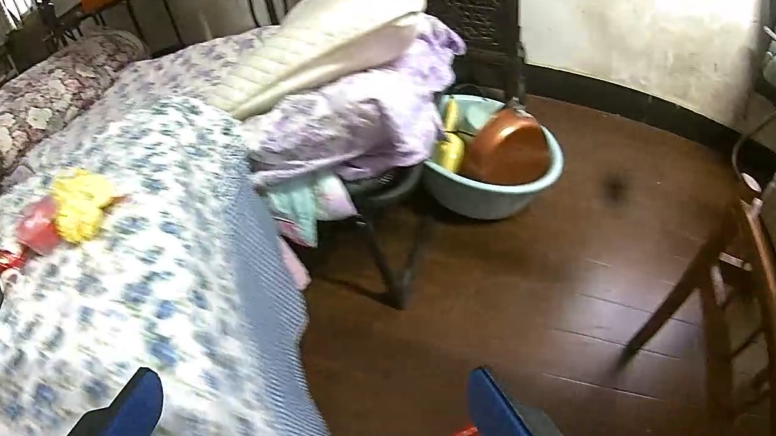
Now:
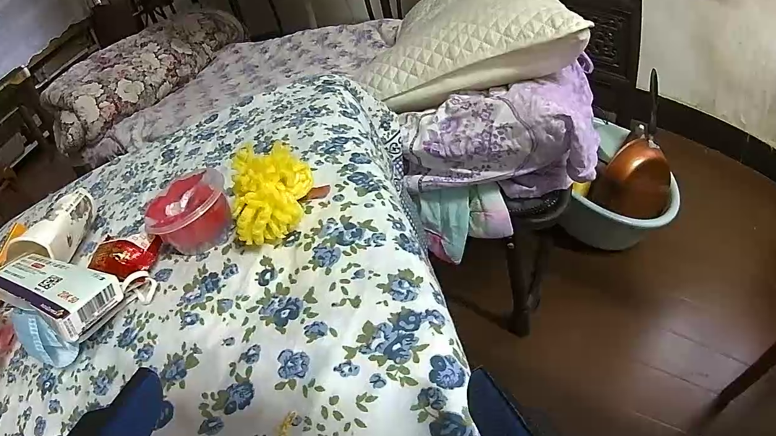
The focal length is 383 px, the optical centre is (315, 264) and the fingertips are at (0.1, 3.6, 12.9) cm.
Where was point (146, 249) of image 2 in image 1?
[18, 255]
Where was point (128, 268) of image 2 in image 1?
[5, 268]
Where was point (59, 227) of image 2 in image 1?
out of view
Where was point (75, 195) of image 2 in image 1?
out of view
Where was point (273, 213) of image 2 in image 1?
[81, 218]
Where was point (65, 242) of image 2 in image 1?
out of view
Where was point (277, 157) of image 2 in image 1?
[81, 179]
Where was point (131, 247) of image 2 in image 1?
[8, 254]
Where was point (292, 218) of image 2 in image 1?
[96, 220]
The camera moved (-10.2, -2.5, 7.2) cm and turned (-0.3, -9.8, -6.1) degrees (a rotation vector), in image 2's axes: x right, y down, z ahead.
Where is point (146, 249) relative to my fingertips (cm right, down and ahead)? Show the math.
Match in image 1: (18, 255)
Lens distortion: too large to triangulate
Estimated depth ≈ 22.2 cm
Right of the camera ≈ -10.5 cm
Down from the camera ≈ -0.9 cm
From the fingertips = (right, down, depth) - fingertips = (-10.5, -0.9, 22.2) - (0.1, 3.6, 12.9) = (-10.6, -4.5, 9.3) cm
Between the fingers? no
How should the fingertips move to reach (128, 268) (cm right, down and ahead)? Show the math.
Match in image 1: (5, 268)
Lens distortion: too large to triangulate
Estimated depth ≈ 21.2 cm
Right of the camera ≈ -11.4 cm
Down from the camera ≈ 0.2 cm
From the fingertips = (right, down, depth) - fingertips = (-11.4, 0.2, 21.2) - (0.1, 3.6, 12.9) = (-11.5, -3.4, 8.3) cm
Between the fingers? no
